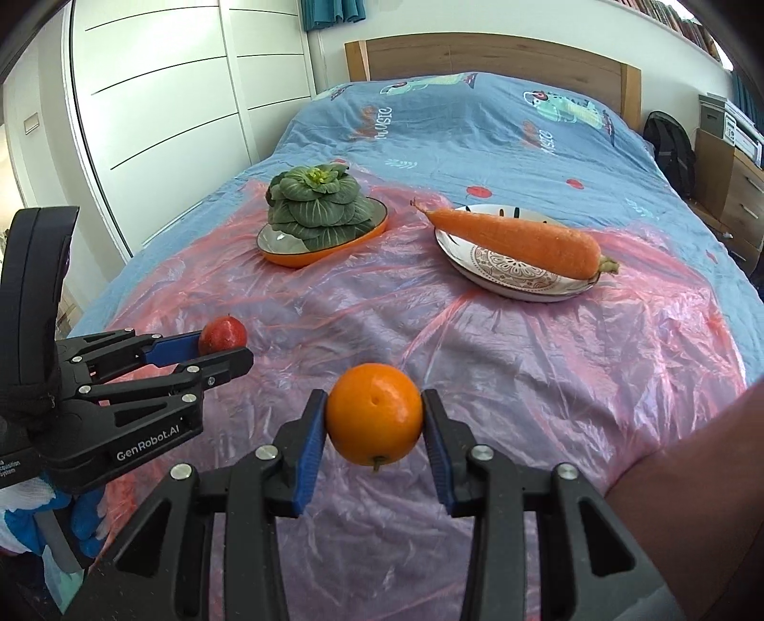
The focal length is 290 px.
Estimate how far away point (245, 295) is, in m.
0.285
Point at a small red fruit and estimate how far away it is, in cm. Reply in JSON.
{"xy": [224, 333], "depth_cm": 16.6}
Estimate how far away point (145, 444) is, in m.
0.080
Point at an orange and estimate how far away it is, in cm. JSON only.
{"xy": [375, 404], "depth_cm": 10.0}
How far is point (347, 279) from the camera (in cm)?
27.1
